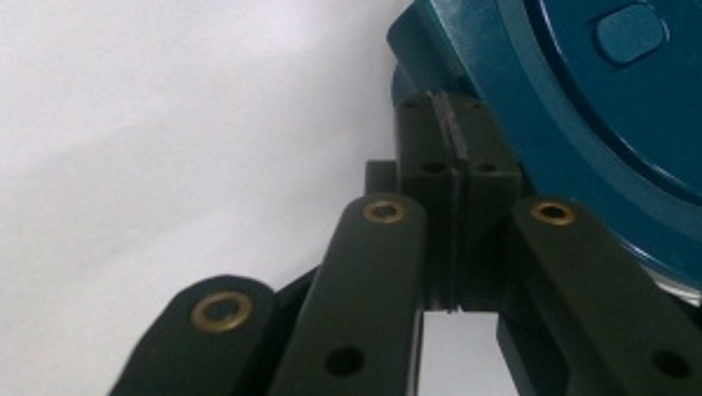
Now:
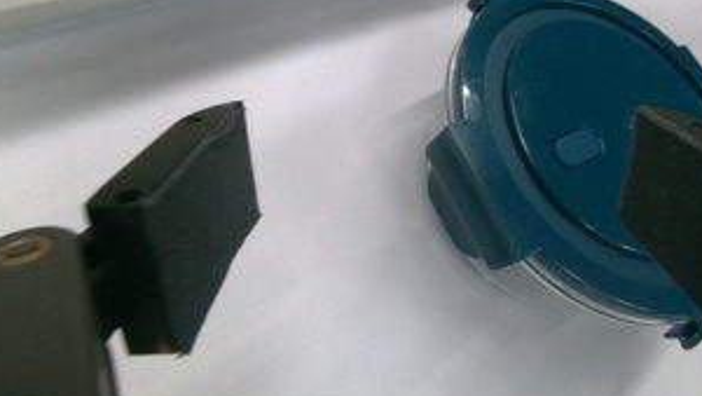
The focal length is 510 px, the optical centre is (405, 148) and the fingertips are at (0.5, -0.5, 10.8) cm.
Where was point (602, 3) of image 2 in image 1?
out of view
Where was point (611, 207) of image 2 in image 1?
[679, 131]
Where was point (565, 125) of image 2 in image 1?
out of view
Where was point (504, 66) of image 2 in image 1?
out of view
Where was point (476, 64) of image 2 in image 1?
out of view
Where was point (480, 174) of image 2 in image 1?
[475, 73]
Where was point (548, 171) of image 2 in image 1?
[585, 71]
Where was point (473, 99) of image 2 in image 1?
out of view
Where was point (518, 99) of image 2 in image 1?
out of view
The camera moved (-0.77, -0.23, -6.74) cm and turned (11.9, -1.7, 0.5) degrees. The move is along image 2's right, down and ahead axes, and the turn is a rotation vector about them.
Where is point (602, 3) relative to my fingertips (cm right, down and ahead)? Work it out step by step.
Match in image 1: out of view, so can't triangulate
Depth ≈ 23.5 cm
Right of the camera = (x - centre x) * depth / focal length = (602 - 405) * 23.5 / 510 = 9.1 cm
Down from the camera = (y - centre y) * depth / focal length = (3 - 148) * 23.5 / 510 = -6.7 cm
Offset = (right, down, depth) - fingertips = (9.1, -6.7, 23.5) - (0.5, -0.5, 10.8) = (8.6, -6.2, 12.7) cm
Is that point where the fingertips would close? no
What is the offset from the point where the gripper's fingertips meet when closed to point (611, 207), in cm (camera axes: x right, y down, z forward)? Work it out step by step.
Match in image 1: (679, 131)
Lens distortion: small
With the camera's turn undone = (679, 131) rotated by (-11.9, 1.7, -0.5) degrees = (703, 236)
Shift in x = 703 - 611 = 92 px
Pixels from centre = 703 - 405 = 298 px
Depth = (focal length * move right - pixels from centre * move ahead) / shift = (510 * (-0.77) - 298 * (-6.74)) / 92 = (-392.7 - (-2008.52)) / 92 = 1615.82 / 92 = 17.6 cm
Right of the camera = (x - centre x) * depth / focal length = (611 - 405) * 17.6 / 510 = 7.1 cm
Down from the camera = (y - centre y) * depth / focal length = (207 - 148) * 17.6 / 510 = 2.0 cm
Offset = (right, down, depth) - fingertips = (7.1, 2.0, 17.6) - (0.5, -0.5, 10.8) = (6.6, 2.5, 6.8) cm
Is that point where the fingertips would close? no
